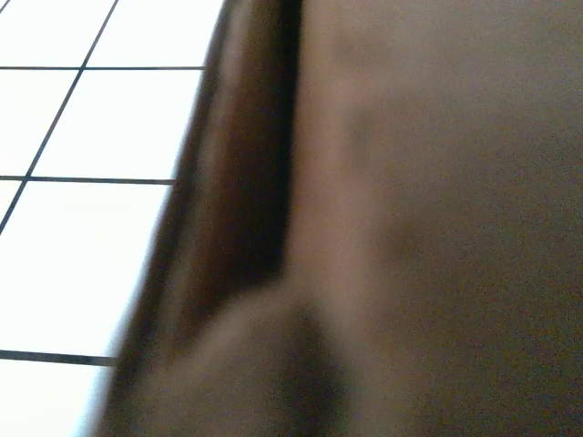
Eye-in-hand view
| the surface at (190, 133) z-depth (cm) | 23 |
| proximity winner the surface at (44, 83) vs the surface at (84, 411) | surface at (84, 411) |
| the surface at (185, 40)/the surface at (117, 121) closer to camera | surface at (117, 121) |
